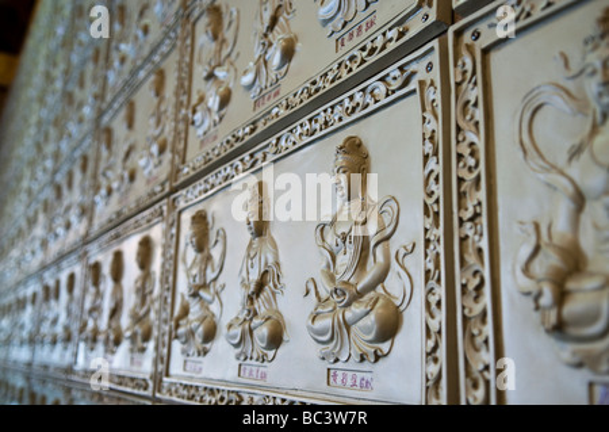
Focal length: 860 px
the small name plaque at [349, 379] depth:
771 millimetres
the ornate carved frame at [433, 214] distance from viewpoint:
709 millimetres
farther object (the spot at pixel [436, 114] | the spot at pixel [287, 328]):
the spot at pixel [287, 328]
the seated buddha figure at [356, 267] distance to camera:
777 millimetres
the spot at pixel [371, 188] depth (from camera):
788 millimetres
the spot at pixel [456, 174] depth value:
699 millimetres
